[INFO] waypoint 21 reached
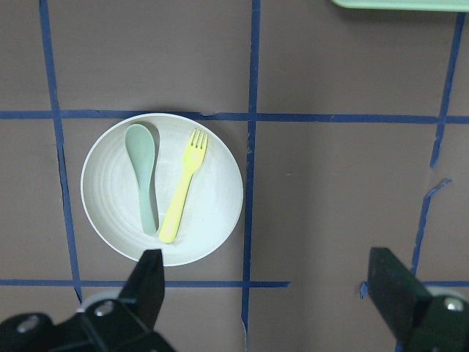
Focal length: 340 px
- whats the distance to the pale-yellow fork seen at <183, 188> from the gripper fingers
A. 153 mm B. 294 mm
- B
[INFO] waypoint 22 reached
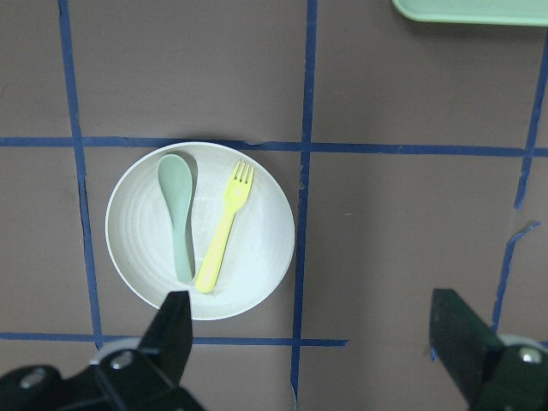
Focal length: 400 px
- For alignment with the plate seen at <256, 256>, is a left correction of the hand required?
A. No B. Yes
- B
